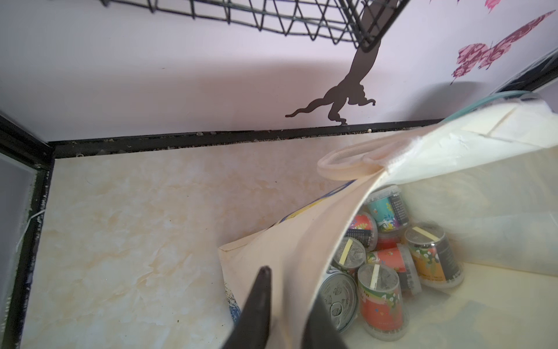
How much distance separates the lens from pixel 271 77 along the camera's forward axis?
353 mm

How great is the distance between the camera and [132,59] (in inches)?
10.53

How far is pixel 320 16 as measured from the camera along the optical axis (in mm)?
283

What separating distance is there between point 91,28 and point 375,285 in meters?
0.453

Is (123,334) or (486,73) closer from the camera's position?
(123,334)

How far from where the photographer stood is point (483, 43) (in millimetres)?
434

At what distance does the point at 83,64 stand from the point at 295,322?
37.4 centimetres

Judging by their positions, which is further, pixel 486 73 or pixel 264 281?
pixel 486 73

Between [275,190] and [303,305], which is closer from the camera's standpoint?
[303,305]

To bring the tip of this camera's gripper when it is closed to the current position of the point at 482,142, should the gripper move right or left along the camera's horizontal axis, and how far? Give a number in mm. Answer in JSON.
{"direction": "right", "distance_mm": 144}

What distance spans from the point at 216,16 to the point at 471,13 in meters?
0.446

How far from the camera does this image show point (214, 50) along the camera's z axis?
285mm

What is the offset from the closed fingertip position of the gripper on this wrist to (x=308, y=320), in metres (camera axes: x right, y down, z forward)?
(0.009, -0.004, -0.032)

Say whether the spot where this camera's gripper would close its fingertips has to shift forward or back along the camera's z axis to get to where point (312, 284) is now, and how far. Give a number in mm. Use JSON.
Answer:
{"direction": "back", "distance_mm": 26}

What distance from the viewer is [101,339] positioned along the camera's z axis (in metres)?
0.252

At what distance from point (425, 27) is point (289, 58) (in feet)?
0.836

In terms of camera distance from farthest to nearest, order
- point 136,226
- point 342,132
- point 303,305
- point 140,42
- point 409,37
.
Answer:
point 342,132
point 409,37
point 136,226
point 140,42
point 303,305

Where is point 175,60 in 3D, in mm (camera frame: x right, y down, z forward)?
(-153, -146, 283)

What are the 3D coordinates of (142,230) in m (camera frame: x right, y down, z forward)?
(-0.219, 0.094, 0.309)

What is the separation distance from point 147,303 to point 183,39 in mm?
349

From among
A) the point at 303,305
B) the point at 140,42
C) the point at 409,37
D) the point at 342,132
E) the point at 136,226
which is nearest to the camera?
the point at 303,305

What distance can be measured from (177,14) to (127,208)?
277 millimetres

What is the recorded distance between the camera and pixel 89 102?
0.300 m

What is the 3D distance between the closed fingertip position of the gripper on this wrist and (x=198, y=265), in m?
0.271

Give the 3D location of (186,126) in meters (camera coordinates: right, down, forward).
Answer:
(-0.189, -0.077, 0.392)

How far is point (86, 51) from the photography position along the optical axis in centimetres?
24.7

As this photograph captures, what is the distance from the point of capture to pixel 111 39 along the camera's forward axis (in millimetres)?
242
